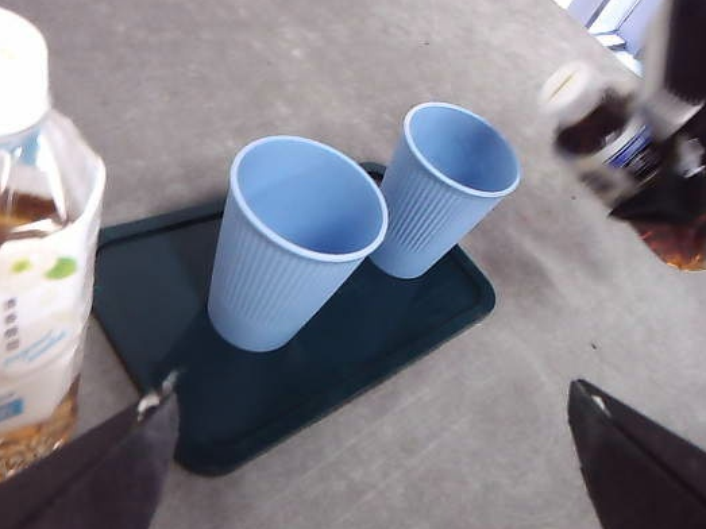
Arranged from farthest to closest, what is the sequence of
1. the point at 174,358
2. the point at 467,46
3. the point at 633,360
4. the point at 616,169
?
the point at 467,46, the point at 633,360, the point at 616,169, the point at 174,358

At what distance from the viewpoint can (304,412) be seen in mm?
357

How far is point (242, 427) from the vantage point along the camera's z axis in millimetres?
340

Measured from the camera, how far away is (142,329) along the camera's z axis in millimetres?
352

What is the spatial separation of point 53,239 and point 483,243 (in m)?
0.40

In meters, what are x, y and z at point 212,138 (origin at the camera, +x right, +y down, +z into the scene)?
(-0.107, -0.097, 0.472)

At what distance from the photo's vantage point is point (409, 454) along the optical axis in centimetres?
37.1

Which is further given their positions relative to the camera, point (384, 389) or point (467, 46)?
point (467, 46)

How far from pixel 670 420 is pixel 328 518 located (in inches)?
11.76

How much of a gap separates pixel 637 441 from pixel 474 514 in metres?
0.30

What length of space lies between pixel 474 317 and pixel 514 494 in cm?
12.6

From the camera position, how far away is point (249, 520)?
12.38 inches

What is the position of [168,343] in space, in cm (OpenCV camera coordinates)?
(-10.5, 4.5, 35.3)

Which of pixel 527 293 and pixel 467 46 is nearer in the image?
pixel 527 293

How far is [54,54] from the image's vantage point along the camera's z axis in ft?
1.51

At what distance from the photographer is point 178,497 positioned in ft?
1.02

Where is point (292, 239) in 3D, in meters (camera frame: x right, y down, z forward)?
(-0.037, -0.015, 0.371)

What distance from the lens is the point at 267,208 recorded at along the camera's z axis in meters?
0.35

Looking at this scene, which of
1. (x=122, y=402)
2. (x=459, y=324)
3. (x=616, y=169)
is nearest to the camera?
(x=122, y=402)

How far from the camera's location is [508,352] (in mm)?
452

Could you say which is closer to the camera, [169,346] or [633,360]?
[169,346]

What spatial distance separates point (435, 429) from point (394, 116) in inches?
12.38

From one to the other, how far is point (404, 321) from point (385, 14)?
426 mm
